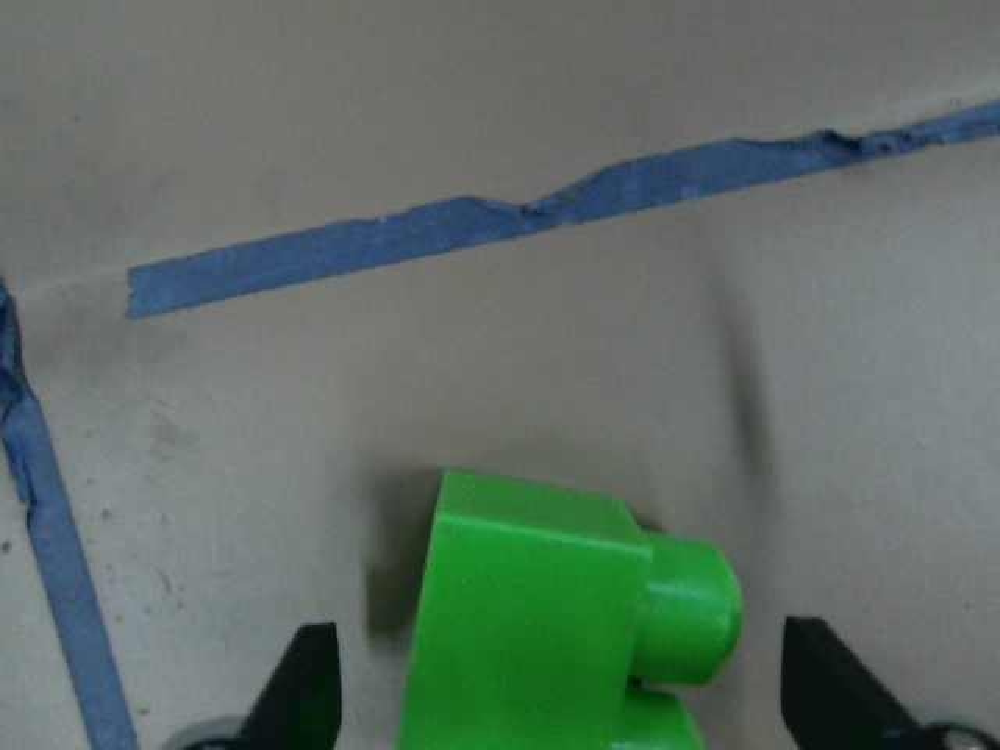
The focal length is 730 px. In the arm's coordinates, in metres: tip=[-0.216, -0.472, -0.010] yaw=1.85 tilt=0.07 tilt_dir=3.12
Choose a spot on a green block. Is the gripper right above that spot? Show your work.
Green block: pixel (547, 627)
Where the gripper would land: (556, 636)
Error right in the picture ≈ -0.004 m
Error up in the picture ≈ 0.018 m
Picture right, in the arm's axes = (cos(yaw), sin(yaw)) = (cos(1.85), sin(1.85)) = (-0.276, 0.961)
Picture up, in the arm's axes = (-sin(yaw), cos(yaw)) = (-0.961, -0.276)
Move = error right × picture right + error up × picture up = -0.004 × (-0.276, 0.961) + 0.018 × (-0.961, -0.276) = (-0.016, -0.009) m
New position = tip + move = (-0.216, -0.472) + (-0.016, -0.009) = (-0.232, -0.481) m
Distance to move = √((-0.016)² + (-0.009)²) = 0.018 m
Lined up (within 0.02 m)? 0.018 < 0.02, so yes
